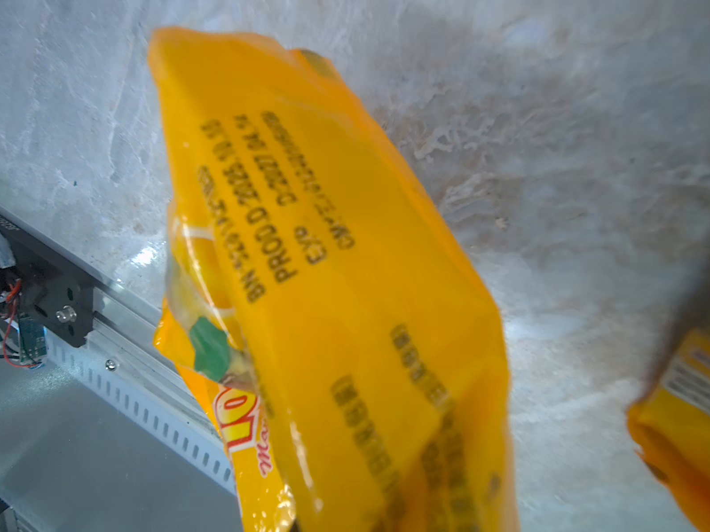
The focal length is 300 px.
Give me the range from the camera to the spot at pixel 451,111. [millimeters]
123 mm
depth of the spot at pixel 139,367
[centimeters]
24.5 cm
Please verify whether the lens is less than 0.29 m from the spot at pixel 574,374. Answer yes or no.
Yes
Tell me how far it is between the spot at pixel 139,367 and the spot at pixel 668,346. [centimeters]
33.4 cm
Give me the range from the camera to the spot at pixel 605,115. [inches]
4.3 in
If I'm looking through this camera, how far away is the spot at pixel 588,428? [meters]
0.143 m
